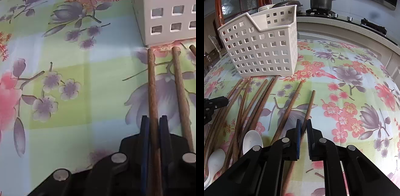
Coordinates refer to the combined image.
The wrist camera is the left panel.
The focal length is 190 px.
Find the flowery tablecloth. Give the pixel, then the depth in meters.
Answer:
[33, 58], 0.190 meters

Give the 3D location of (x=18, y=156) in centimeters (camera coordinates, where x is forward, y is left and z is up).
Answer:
(14.5, 6.9, -4.9)

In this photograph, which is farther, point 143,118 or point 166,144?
point 143,118

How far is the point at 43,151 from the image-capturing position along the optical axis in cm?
14.2

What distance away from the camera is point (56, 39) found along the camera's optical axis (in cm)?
19.7

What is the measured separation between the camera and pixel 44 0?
0.808 feet

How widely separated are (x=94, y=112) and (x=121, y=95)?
25 mm

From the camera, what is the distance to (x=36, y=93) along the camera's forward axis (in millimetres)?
168

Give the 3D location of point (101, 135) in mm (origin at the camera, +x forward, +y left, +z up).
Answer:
(136, -2, -27)

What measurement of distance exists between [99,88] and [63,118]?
3.9 cm

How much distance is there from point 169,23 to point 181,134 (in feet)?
0.285

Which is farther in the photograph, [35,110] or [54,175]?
[35,110]

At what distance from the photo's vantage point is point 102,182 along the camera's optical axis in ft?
0.221

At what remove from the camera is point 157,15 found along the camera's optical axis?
0.418ft

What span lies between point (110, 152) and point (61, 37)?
129 mm

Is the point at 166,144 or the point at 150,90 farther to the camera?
the point at 150,90

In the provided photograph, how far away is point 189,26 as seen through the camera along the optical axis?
138 millimetres

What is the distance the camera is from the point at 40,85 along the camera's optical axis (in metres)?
0.171
